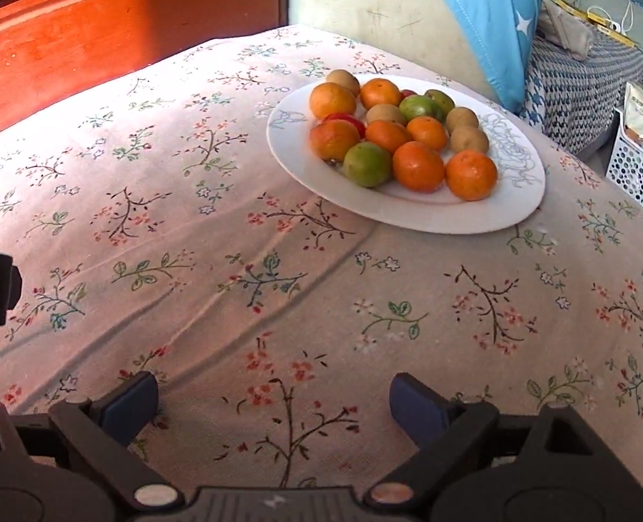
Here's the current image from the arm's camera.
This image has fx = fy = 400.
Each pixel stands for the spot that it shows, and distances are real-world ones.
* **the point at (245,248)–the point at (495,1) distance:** 32 cm
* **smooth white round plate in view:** 1
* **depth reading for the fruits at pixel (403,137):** 25 cm
